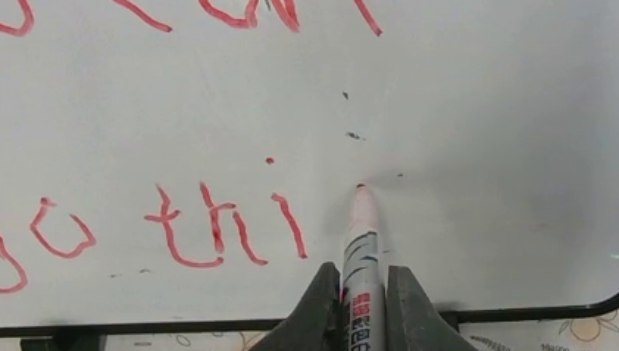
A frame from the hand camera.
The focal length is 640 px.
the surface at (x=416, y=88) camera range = 7.4 in
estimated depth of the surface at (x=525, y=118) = 7.4 in
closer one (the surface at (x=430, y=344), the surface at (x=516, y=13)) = the surface at (x=430, y=344)
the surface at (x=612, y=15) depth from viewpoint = 6.6 in
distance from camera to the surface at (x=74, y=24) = 7.6 in
